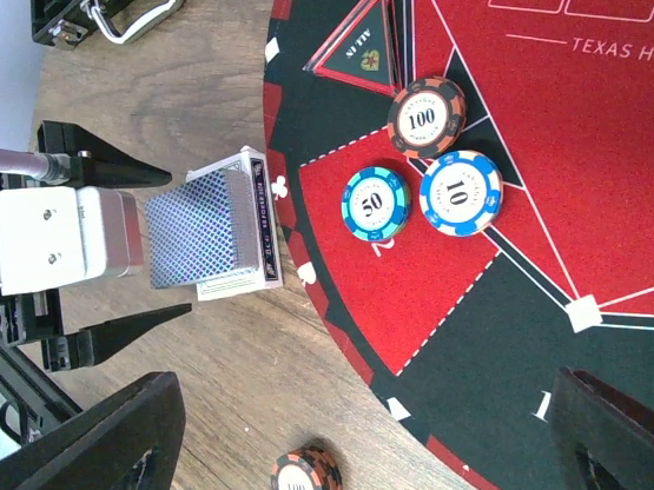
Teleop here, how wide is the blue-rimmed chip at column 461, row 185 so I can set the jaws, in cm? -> 4.0 cm
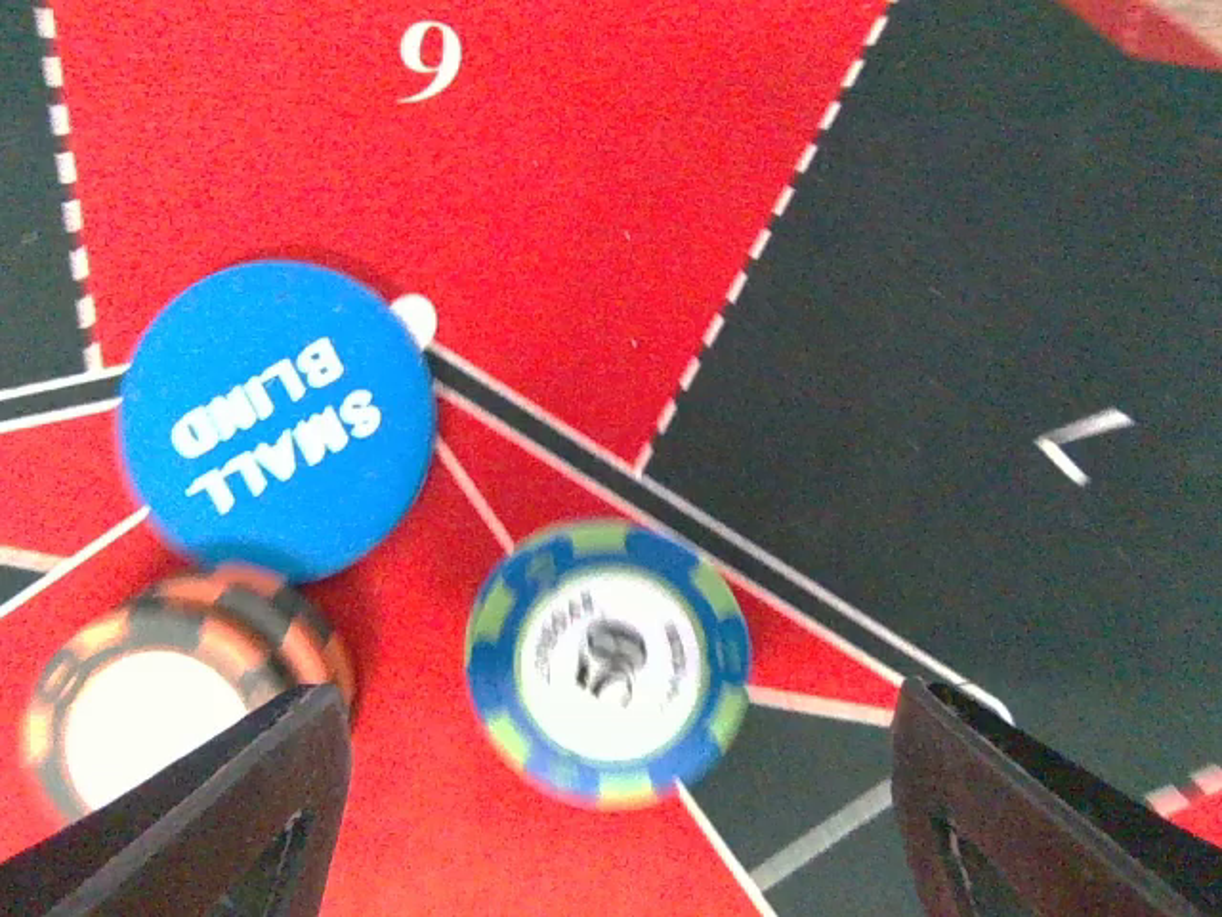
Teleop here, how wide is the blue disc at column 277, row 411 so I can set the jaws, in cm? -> 4.8 cm
